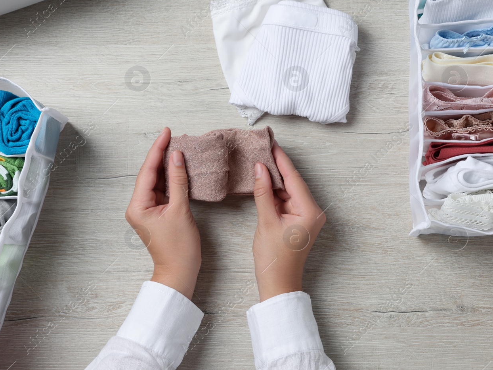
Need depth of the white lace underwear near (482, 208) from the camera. about 18.6 in
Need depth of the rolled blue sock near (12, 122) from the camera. about 19.8 in
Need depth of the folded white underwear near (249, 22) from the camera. about 23.0 in
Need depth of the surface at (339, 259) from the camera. about 22.0 in
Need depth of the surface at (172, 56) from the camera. about 23.3 in
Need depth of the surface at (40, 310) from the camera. about 22.3 in
